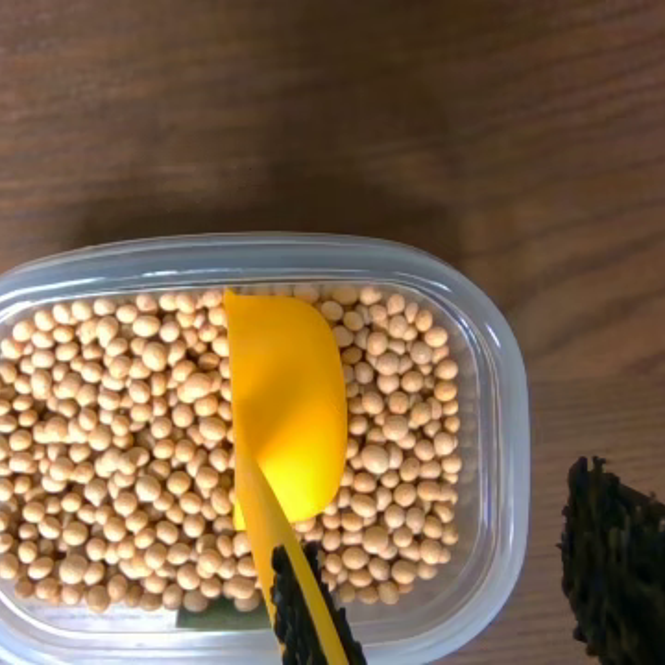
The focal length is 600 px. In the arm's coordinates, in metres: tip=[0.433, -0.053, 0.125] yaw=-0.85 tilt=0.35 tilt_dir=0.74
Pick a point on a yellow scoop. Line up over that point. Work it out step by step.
Yellow scoop: pixel (285, 361)
Spot straight below the gripper: (247, 467)
Offset right in the picture: about 0.009 m
Offset up in the picture: about 0.023 m
Picture right, in the arm's axes = (cos(yaw), sin(yaw)) = (cos(-0.85), sin(-0.85)) = (0.660, -0.751)
Picture up, in the arm's axes = (-sin(yaw), cos(yaw)) = (0.751, 0.660)
Move = offset right * picture right + offset up * picture up = 0.009 * (0.660, -0.751) + 0.023 * (0.751, 0.660) = (0.023, 0.008) m
Target = tip + move = (0.433, -0.053) + (0.023, 0.008) = (0.456, -0.045) m
Distance to move = sqrt(0.023^2 + 0.008^2) = 0.024 m
Lined up to begin with (within 0.02 m)? 0.024 >= 0.02, so no
